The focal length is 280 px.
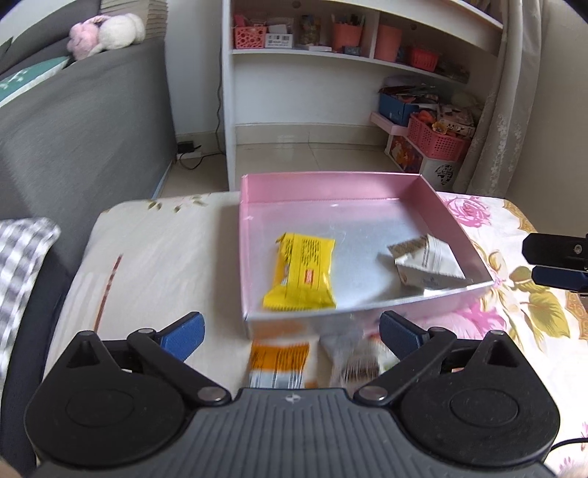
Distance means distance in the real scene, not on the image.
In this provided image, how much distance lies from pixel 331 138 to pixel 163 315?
3.833 feet

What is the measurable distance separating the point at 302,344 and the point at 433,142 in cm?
91.2

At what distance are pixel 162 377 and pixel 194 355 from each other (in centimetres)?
17.0

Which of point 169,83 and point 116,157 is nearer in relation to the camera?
point 116,157

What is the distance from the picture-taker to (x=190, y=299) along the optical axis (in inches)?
10.06

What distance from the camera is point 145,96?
2.038 feet

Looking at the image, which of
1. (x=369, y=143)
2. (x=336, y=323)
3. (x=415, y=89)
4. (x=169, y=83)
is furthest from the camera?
(x=369, y=143)

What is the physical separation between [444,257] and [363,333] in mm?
107

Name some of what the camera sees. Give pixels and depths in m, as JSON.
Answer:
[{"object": "shallow pink box", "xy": [331, 180], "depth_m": 0.353}, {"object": "yellow snack packet", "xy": [301, 274], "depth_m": 0.255}, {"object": "orange packet", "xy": [279, 362], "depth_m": 0.211}, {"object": "pale packet", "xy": [353, 359], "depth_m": 0.186}, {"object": "floral cloth", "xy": [515, 305], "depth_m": 0.266}, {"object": "white snack packet", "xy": [428, 265], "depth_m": 0.235}]

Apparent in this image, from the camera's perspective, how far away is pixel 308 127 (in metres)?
1.150

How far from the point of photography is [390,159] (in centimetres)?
117.0

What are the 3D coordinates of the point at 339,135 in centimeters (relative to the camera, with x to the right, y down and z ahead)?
(22.5, -53.9, 119.7)

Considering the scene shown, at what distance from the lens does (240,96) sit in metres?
0.999

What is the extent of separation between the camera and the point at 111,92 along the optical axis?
16.91 inches

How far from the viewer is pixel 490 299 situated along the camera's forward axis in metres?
0.272

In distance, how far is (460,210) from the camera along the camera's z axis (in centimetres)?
39.0

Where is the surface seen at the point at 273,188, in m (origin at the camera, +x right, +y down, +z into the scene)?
(-0.023, -0.080, 0.349)

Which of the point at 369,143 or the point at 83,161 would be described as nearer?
the point at 83,161
